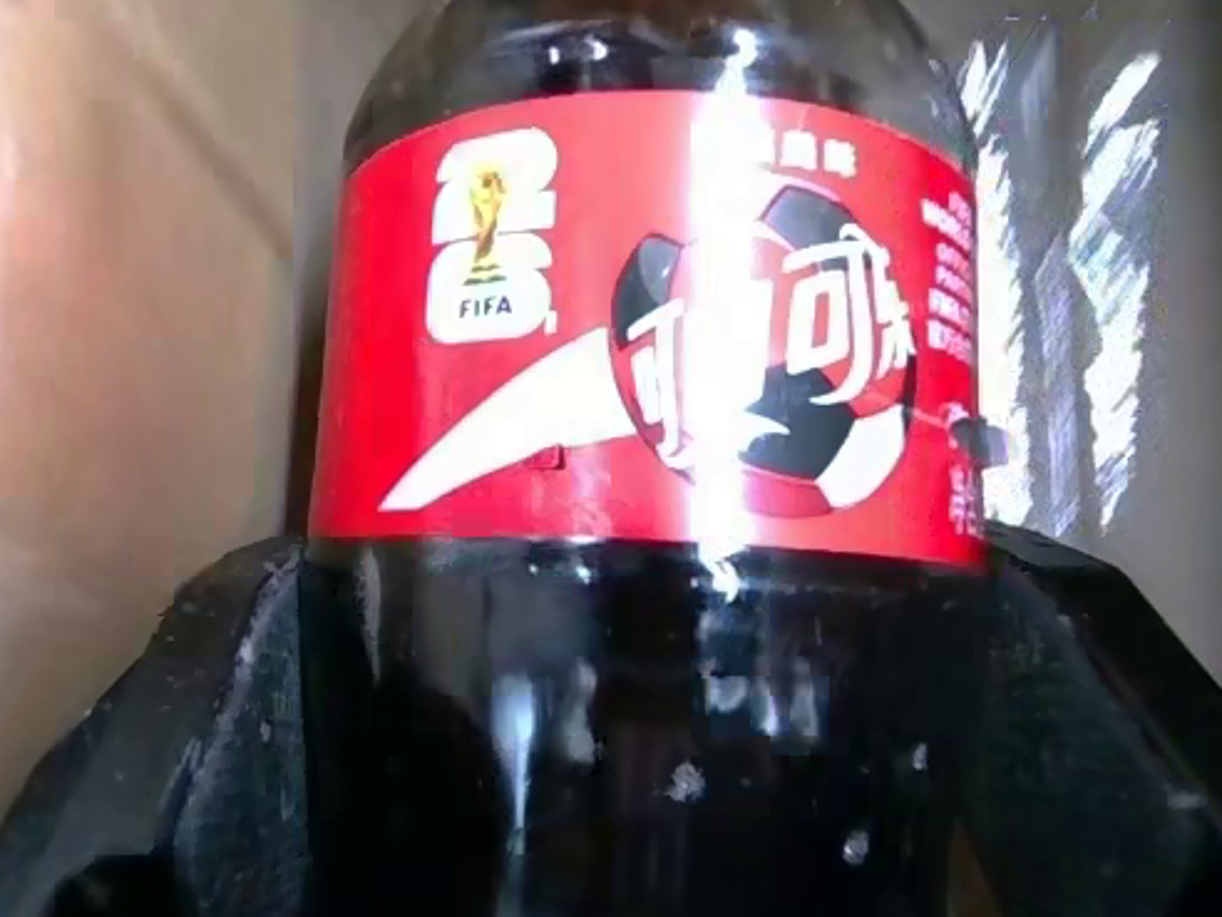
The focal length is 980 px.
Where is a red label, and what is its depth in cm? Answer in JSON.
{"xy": [627, 314], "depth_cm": 6.8}
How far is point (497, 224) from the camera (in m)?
0.07
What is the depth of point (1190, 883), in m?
0.06
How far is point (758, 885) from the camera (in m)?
0.07
